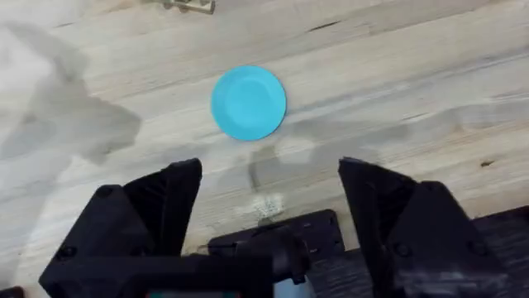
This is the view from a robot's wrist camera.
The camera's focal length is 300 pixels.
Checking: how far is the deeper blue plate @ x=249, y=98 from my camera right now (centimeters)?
46.5 cm

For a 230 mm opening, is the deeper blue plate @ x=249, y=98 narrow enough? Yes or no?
Yes

